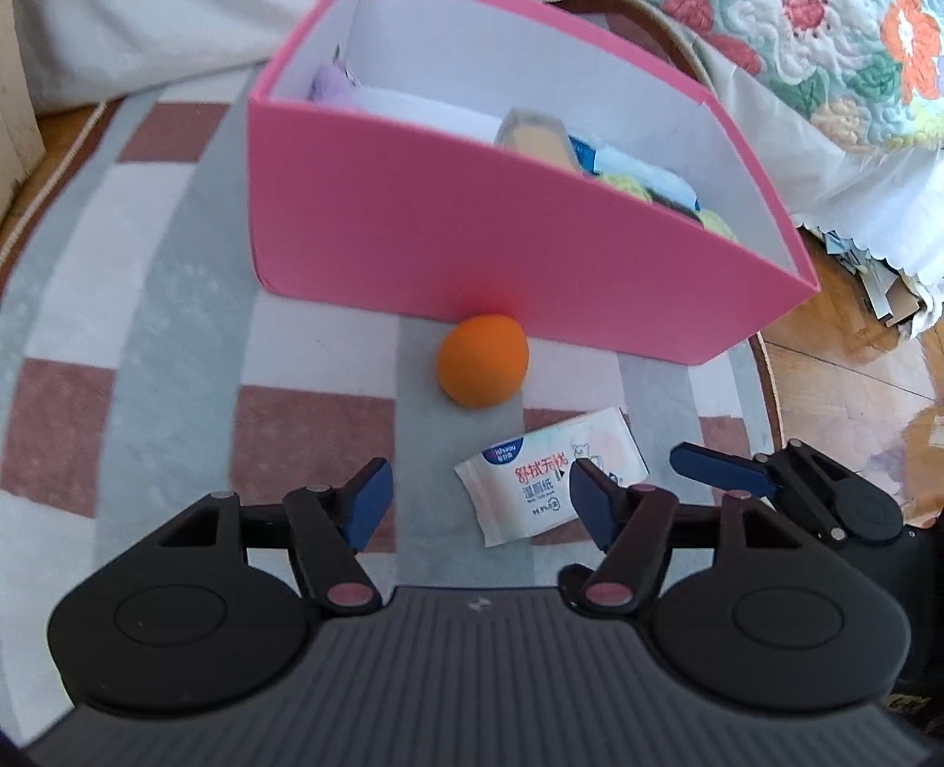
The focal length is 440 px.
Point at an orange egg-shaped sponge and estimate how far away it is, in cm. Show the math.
Pixel: (483, 358)
Edges: (482, 315), (482, 407)
Size in the image = 407 - 315 = 92 px
Real size ≈ 4.1 cm
Distance from the camera = focal length × real size / size in the image = 440 × 4.1 / 92 = 19.6 cm
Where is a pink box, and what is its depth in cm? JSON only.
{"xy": [391, 206], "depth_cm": 15.0}
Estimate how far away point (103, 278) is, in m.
0.17
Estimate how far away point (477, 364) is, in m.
0.19
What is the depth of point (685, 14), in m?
0.25
